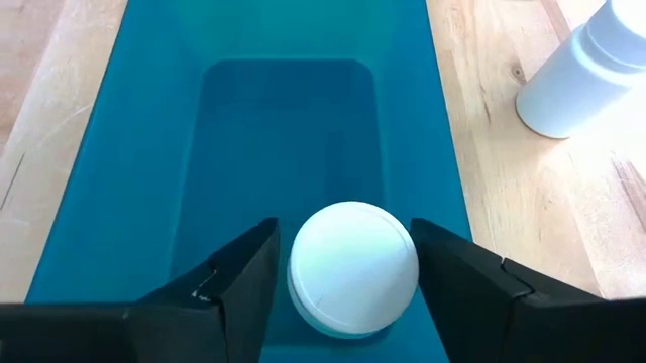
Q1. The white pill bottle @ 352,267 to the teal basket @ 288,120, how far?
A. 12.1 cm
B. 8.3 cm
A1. A. 12.1 cm

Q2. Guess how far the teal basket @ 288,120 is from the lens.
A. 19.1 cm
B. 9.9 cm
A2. A. 19.1 cm

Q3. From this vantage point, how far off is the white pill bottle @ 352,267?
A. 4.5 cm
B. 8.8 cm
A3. B. 8.8 cm

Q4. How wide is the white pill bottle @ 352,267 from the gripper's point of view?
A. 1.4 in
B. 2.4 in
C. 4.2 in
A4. A. 1.4 in

